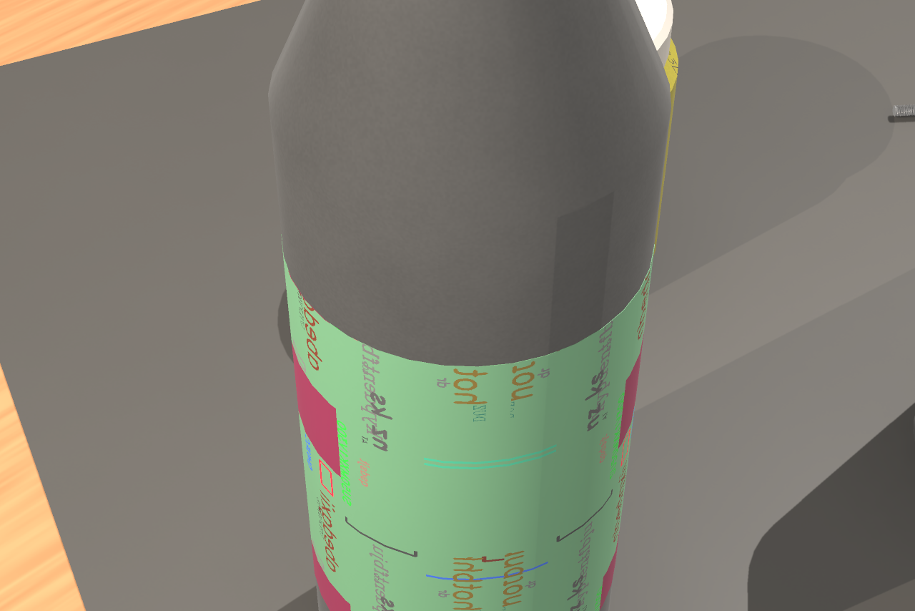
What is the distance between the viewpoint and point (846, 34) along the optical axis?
0.635 m

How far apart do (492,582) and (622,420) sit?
47mm

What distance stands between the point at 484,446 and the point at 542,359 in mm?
26

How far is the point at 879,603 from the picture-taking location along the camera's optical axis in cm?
45.6

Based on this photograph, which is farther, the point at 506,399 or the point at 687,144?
the point at 687,144

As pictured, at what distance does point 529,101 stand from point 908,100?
0.362m

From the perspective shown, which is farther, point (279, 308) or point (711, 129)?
point (711, 129)

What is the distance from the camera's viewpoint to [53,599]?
1.498ft

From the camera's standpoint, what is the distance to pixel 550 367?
1.049 ft

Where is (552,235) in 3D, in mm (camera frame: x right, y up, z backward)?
(17, 12, -294)

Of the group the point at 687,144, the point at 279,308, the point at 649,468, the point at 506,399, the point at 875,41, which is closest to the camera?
the point at 506,399

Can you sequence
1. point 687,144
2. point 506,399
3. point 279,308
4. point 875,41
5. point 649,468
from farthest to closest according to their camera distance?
point 875,41, point 687,144, point 279,308, point 649,468, point 506,399

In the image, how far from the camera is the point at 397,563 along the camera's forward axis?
36.6cm

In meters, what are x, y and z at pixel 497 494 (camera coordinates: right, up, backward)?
(0.008, -0.039, -0.344)

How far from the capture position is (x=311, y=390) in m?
0.347

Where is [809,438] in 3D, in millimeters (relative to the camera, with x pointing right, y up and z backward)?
(105, -40, -497)

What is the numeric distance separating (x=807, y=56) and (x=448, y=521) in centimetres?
33.6

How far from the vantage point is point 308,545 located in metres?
0.469

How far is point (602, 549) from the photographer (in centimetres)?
38.6

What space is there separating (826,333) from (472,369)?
24.0cm

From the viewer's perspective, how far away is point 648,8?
1.580 feet

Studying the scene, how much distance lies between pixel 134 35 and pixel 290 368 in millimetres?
184
